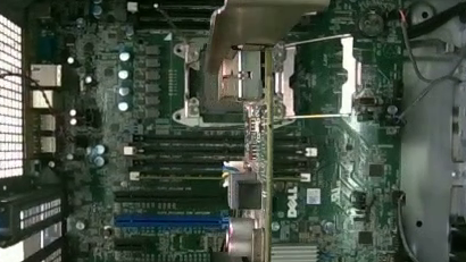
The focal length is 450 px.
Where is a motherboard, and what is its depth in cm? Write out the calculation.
Pixel: (148, 135)
Opposite edges: (34, 157), (399, 157)
Span in pixels = 399 - 34 = 365 px
Real span ~ 30.4 cm
Depth = focal length * real span / span in pixels = 450 * 30.4 / 365 = 37.5 cm
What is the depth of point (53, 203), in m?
0.35
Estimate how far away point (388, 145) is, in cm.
38.0
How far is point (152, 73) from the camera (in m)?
0.37
